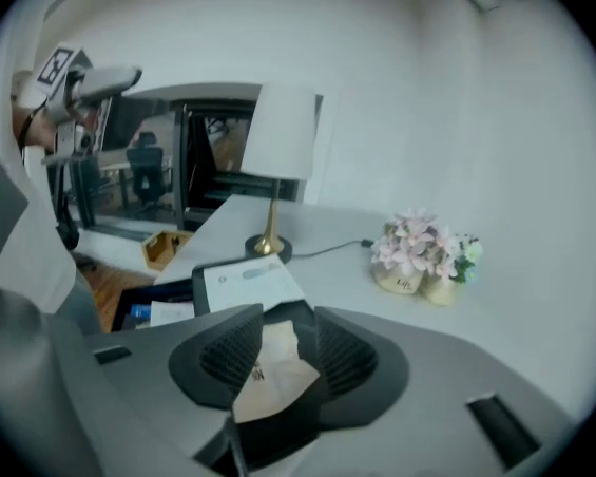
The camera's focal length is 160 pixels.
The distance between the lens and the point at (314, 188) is 88.2 cm.
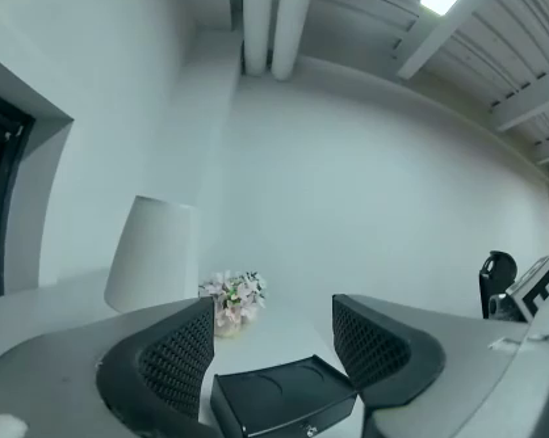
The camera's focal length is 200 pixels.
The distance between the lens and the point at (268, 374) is 35.0 cm.
